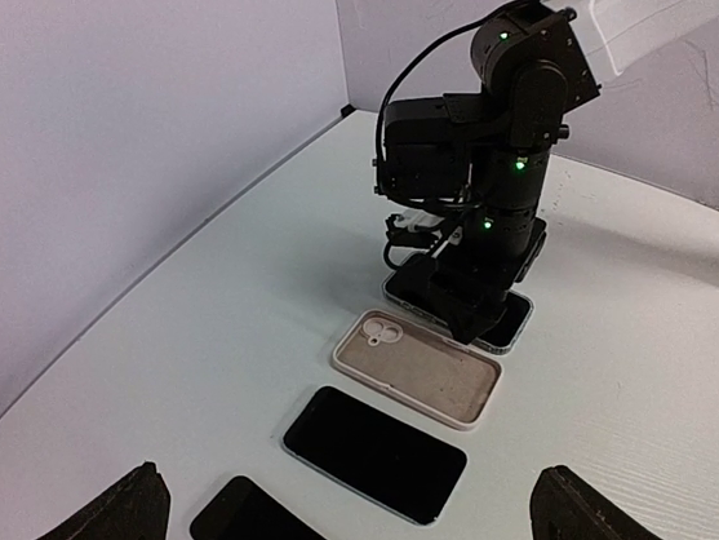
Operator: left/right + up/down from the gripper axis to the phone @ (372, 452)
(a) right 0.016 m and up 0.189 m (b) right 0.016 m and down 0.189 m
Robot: (b)
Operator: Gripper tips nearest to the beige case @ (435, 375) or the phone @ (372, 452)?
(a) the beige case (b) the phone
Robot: (b)
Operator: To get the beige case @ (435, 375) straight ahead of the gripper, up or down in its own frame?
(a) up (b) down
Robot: (b)
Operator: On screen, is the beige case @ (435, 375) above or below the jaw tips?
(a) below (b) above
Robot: (b)
